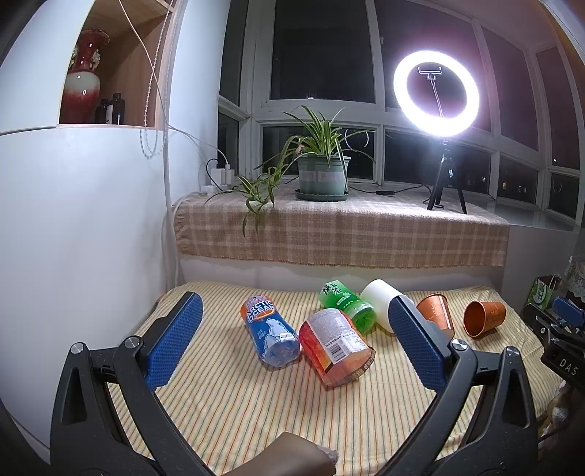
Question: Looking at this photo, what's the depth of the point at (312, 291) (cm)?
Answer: 53.3 centimetres

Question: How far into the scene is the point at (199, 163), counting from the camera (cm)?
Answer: 63.6 centimetres

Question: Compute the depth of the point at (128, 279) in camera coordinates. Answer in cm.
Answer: 37.4 centimetres

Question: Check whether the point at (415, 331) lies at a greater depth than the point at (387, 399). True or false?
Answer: false

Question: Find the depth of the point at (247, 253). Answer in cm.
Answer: 51.8 centimetres

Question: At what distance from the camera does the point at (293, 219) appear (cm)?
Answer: 48.3 centimetres

